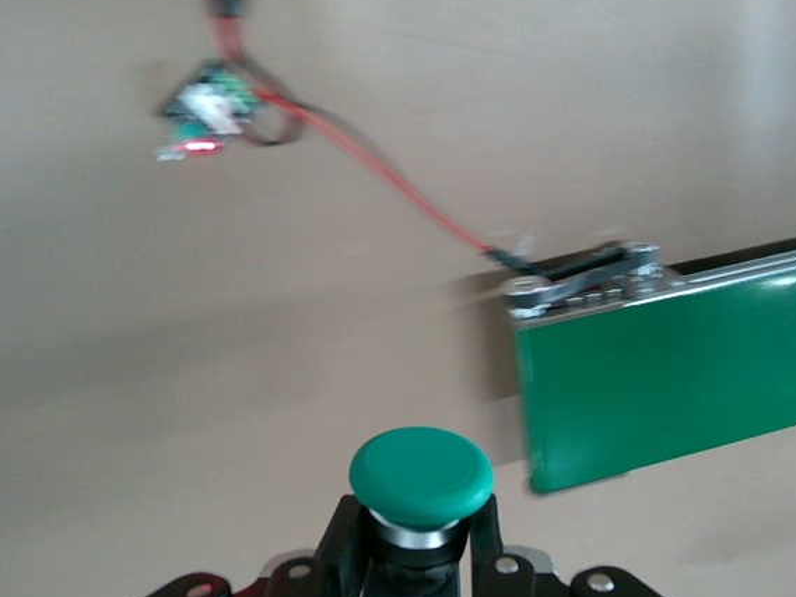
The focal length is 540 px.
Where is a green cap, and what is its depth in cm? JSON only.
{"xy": [424, 476], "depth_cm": 14.4}
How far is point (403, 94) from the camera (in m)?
0.354
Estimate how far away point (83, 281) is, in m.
0.357
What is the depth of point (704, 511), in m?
0.587
